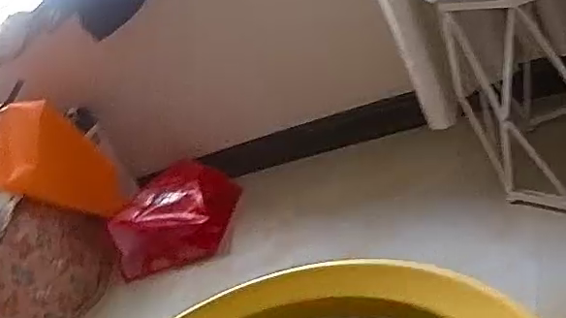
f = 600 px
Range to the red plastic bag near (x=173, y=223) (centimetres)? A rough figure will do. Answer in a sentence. Relative to the camera, the red plastic bag near (x=173, y=223) sits at a depth of 143 centimetres.
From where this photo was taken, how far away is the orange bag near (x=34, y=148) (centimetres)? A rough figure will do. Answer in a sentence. The distance from the camera to the orange bag near (x=34, y=148) is 136 centimetres.
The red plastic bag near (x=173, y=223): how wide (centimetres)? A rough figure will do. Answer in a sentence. Edge to edge, the red plastic bag near (x=173, y=223) spans 36 centimetres.
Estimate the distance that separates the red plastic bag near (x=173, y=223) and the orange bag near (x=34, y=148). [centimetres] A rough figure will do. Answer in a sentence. From the red plastic bag near (x=173, y=223) to the orange bag near (x=34, y=148) it is 42 centimetres.
